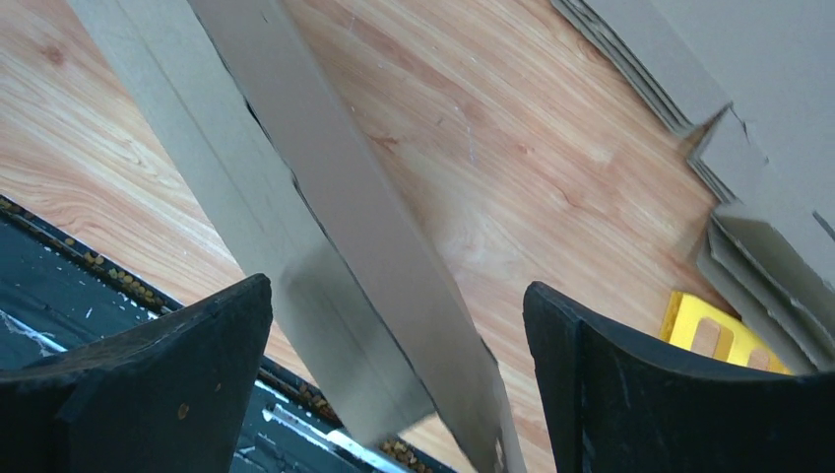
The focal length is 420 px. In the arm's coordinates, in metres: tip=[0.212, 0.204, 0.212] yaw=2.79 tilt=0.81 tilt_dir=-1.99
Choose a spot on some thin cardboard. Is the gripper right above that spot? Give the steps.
Thin cardboard: at (149, 34)
Where the gripper would land: (396, 283)
Gap right in the image ≈ -0.087 m
Gap up in the image ≈ 0.089 m
Image right, in the arm's axes = (cos(yaw), sin(yaw)) = (cos(2.79), sin(2.79)) = (-0.939, 0.344)
Image up, in the arm's axes = (-sin(yaw), cos(yaw)) = (-0.344, -0.939)
Move = gap right * image right + gap up * image up = -0.087 * (-0.939, 0.344) + 0.089 * (-0.344, -0.939) = (0.051, -0.113) m
New position = tip + move = (0.212, 0.204) + (0.051, -0.113) = (0.263, 0.091) m
Distance to move = sqrt(0.051^2 + (-0.113)^2) = 0.124 m
Lined up (within 0.02 m)? 0.124 >= 0.02, so no
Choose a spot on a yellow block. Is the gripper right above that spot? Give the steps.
Yellow block: at (691, 310)
Where the gripper would land: (396, 283)
Gap right in the image ≈ 0.247 m
Gap up in the image ≈ -0.062 m
Image right, in the arm's axes = (cos(yaw), sin(yaw)) = (cos(2.79), sin(2.79)) = (-0.939, 0.344)
Image up, in the arm's axes = (-sin(yaw), cos(yaw)) = (-0.344, -0.939)
Move = gap right * image right + gap up * image up = 0.247 * (-0.939, 0.344) + (-0.062) * (-0.344, -0.939) = (-0.211, 0.143) m
New position = tip + move = (0.212, 0.204) + (-0.211, 0.143) = (0.001, 0.347) m
Distance to move = sqrt((-0.211)^2 + 0.143^2) = 0.255 m
Lined up (within 0.02 m)? 0.255 >= 0.02, so no
